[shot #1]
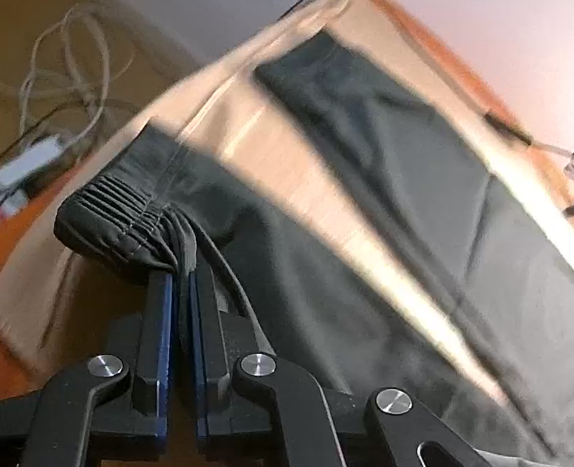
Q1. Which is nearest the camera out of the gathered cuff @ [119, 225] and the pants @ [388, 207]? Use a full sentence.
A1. Of the gathered cuff @ [119, 225] and the pants @ [388, 207], the lower depth value goes to the gathered cuff.

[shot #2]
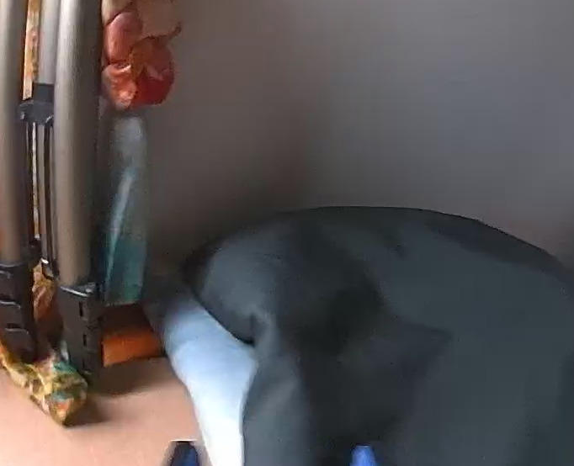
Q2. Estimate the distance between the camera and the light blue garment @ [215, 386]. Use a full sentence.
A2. In this image, the depth of the light blue garment @ [215, 386] is roughly 23.5 cm.

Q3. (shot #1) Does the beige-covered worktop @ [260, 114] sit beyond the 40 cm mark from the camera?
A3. No

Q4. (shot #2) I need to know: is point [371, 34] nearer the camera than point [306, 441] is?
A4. No

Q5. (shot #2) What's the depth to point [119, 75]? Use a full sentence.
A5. Point [119, 75] is at a depth of 21.1 cm.

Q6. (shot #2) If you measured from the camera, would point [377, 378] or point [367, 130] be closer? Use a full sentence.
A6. Between point [377, 378] and point [367, 130], the lens is nearest to point [377, 378].

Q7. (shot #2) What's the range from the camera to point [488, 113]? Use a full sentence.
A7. Looking through the camera, point [488, 113] is about 35.2 cm away.

